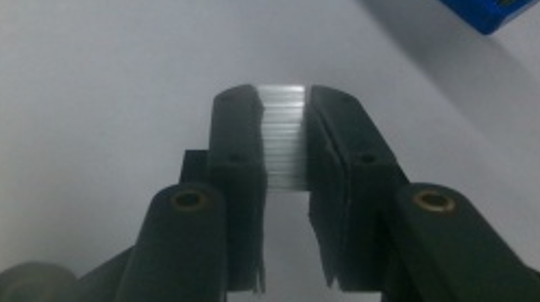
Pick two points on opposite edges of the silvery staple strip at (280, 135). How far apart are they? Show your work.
True span ≈ 2.1 cm
Edges: (280, 85), (280, 190)
Apparent span = 190 - 85 = 105 px
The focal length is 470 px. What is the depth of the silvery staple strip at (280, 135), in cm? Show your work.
Depth = focal length · true span / apparent span = 470 · 2.1 / 105 = 9.4 cm
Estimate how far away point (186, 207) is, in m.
0.069
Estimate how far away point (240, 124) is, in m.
0.086
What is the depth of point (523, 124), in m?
0.140
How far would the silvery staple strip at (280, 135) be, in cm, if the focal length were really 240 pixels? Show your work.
Depth = focal length · true span / apparent span = 240 · 2.1 / 105 = 4.8 cm
